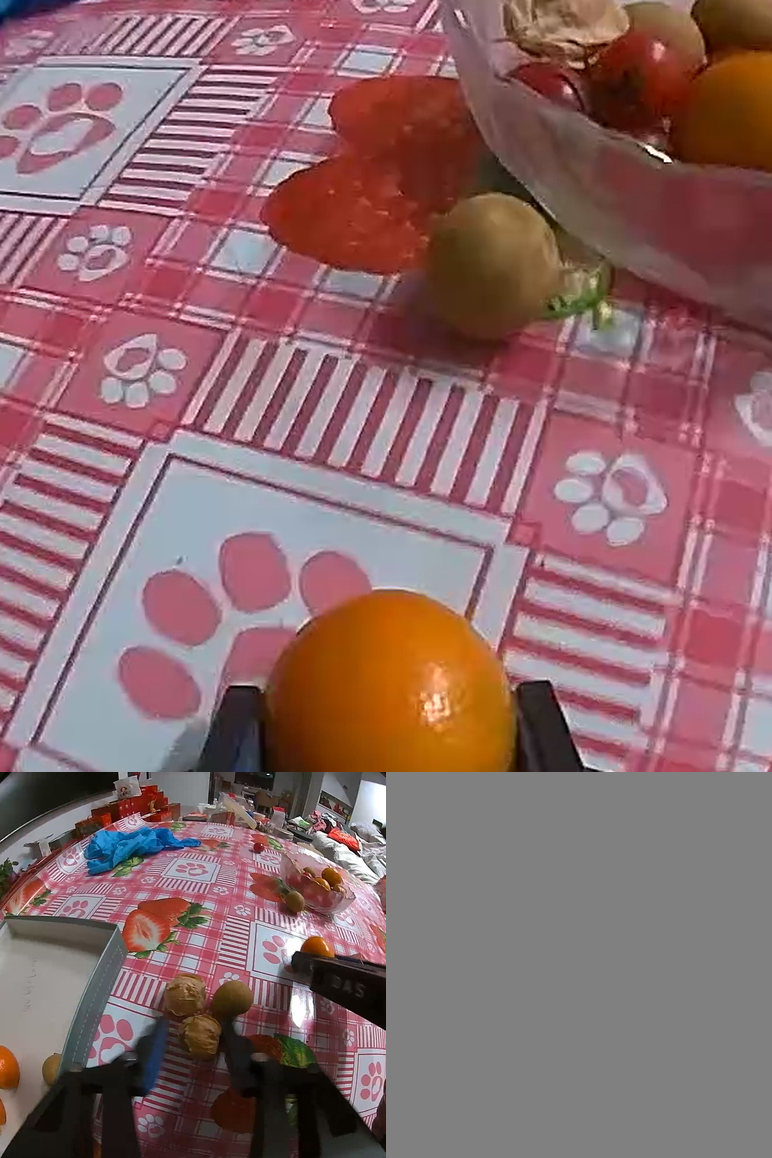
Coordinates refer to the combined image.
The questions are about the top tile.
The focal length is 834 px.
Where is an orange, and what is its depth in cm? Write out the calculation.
Location: (391, 721)
Opposite edges: (268, 730), (513, 714)
Apparent size = sqrt((513 - 268)^2 + (730 - 714)^2) = 246 px
Actual size ≈ 3.2 cm
Distance from the camera = focal length * actual size / apparent size = 834 * 3.2 / 246 = 10.8 cm
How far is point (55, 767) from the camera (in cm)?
13.1
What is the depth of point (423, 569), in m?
0.140
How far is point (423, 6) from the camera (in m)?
0.221
